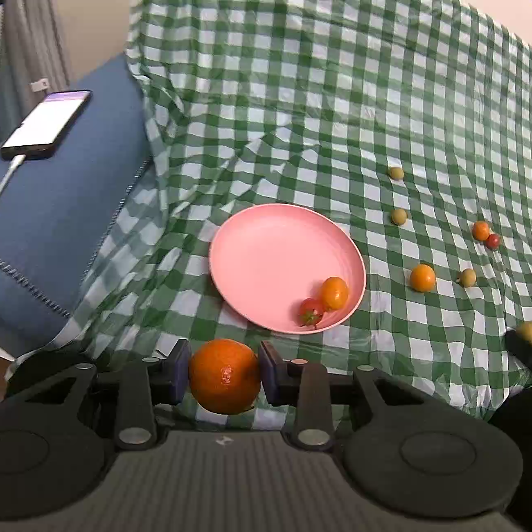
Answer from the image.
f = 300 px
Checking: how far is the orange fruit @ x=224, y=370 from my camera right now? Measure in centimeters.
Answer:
12.3 cm
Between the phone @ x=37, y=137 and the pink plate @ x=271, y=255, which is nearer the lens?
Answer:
the phone
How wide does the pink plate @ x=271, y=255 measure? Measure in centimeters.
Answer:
19.6 cm
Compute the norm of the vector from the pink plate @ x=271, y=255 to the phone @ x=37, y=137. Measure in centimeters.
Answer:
32.9 cm
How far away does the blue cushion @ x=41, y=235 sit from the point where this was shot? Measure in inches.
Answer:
9.9 in
